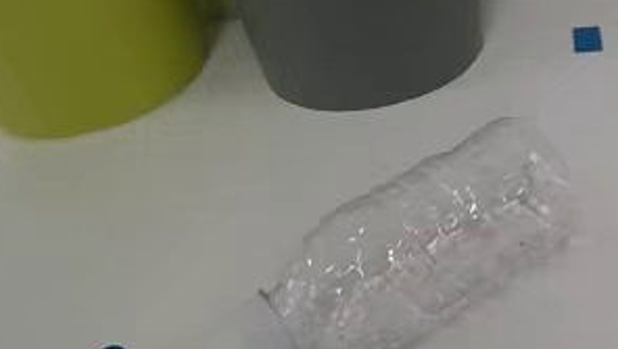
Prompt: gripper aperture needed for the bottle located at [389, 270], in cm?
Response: 6.7 centimetres

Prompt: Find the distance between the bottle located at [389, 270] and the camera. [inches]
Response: 13.7 inches

